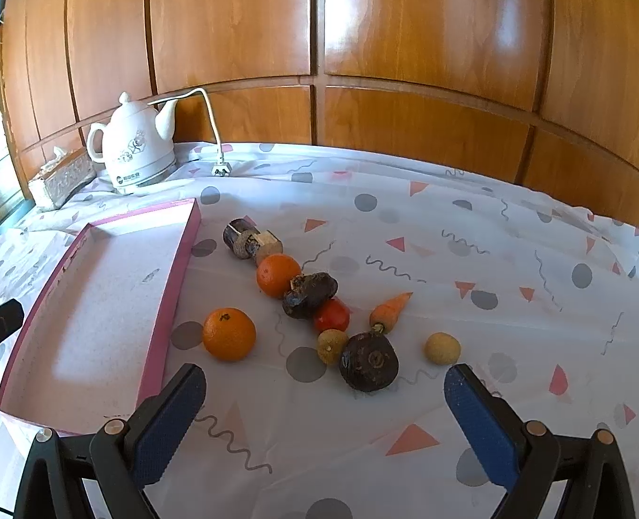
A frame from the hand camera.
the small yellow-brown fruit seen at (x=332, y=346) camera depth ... 20.2cm
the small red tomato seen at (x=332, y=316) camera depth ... 22.4cm
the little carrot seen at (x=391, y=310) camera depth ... 23.5cm
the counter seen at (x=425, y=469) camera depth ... 14.1cm
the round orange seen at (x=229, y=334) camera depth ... 19.6cm
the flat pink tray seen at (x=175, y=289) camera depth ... 24.9cm
